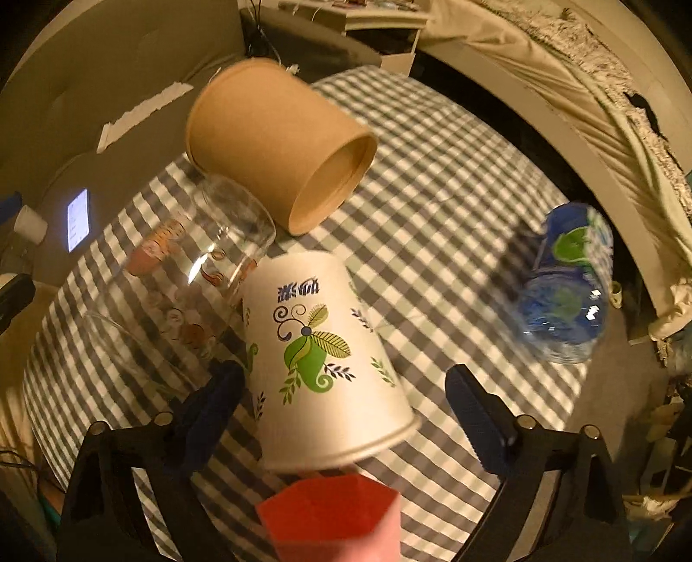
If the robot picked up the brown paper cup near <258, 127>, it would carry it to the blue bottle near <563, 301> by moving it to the right in the frame.
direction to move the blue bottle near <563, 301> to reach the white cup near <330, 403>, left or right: left
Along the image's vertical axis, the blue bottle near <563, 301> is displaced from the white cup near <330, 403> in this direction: up.
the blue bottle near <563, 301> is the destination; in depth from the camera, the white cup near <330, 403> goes farther
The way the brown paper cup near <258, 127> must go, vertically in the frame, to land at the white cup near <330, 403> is down.
